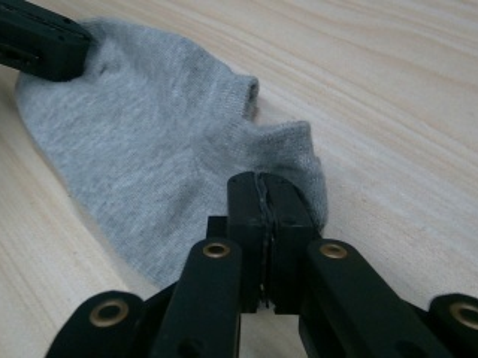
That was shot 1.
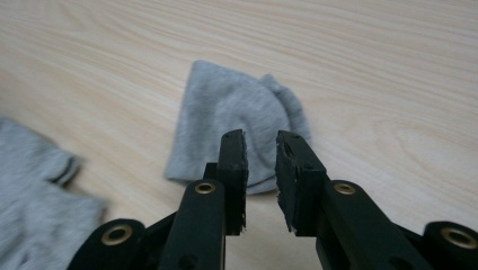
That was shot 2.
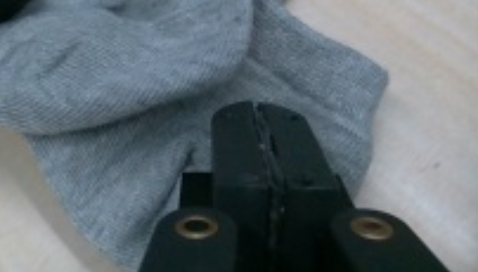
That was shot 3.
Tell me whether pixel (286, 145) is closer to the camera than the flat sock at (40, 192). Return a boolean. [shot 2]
true
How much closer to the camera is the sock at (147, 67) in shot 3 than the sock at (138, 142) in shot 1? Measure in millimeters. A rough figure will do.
37 mm
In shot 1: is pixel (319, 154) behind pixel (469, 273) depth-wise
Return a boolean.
true
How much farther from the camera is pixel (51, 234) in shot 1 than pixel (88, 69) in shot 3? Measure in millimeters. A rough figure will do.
32 mm
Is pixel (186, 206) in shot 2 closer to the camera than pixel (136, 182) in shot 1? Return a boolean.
true
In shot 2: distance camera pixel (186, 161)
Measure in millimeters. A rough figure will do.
135 mm
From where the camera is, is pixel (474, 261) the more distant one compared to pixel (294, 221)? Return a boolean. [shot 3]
true
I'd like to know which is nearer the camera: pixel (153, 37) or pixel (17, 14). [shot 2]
pixel (153, 37)
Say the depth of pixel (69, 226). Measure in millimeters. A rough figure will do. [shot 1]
131 mm
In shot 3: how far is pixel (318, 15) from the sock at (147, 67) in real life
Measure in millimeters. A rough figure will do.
59 mm
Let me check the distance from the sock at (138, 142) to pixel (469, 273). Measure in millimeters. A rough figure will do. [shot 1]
126 mm
